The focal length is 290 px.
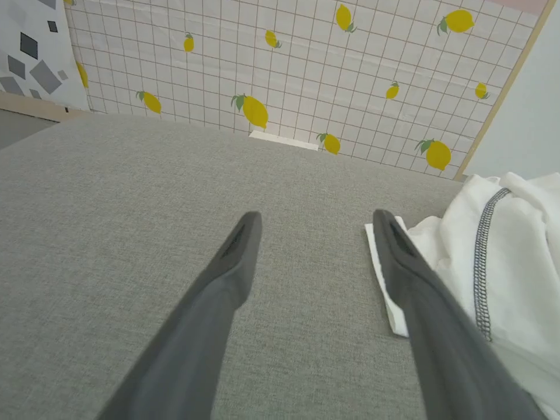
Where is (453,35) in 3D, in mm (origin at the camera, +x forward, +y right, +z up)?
(662, 441, 447)

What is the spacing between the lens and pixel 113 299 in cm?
19.0

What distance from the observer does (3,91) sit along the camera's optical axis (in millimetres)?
1049

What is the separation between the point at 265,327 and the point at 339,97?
0.778m

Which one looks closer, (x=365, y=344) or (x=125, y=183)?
(x=365, y=344)

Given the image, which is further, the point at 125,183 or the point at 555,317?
the point at 125,183

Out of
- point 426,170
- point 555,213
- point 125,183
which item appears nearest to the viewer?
point 555,213

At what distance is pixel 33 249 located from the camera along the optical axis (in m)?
0.215

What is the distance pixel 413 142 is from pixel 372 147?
0.127 meters

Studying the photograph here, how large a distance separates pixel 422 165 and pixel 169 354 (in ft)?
3.169

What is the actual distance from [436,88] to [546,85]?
1.495 feet

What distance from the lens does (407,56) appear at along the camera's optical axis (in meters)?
0.715

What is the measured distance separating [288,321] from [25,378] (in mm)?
141

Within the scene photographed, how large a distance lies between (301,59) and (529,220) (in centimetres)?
74.2

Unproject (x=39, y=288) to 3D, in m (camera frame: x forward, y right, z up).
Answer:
(0.192, -0.153, -0.050)

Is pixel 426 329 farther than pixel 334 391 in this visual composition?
No

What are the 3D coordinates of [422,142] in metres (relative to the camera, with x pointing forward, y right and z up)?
(0.841, 0.439, 0.213)

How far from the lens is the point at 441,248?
0.728 feet

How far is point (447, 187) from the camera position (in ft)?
1.187

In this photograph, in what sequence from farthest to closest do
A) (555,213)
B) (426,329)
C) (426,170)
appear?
(426,170) > (555,213) > (426,329)

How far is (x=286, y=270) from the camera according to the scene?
8.59 inches

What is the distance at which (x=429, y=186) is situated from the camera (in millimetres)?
356

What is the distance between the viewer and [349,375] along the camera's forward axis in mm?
166
